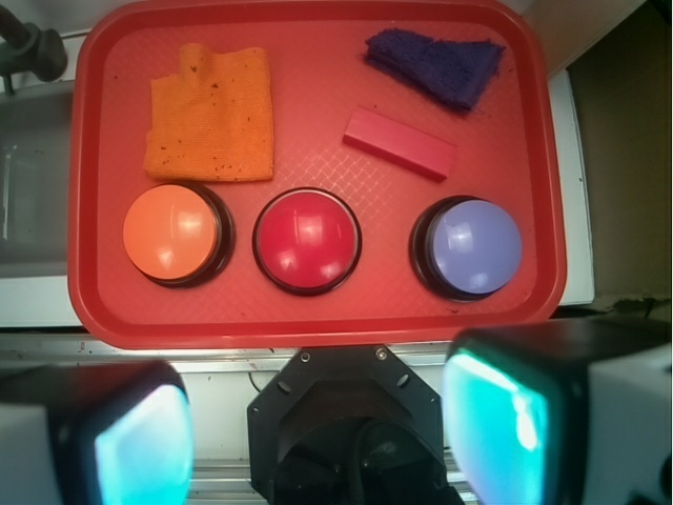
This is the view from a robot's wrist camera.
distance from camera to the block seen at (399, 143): 12.7 inches
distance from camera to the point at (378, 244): 12.9 inches
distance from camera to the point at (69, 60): 14.0 inches
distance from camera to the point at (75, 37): 14.1 inches
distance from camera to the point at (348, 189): 13.1 inches
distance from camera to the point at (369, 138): 12.7 inches
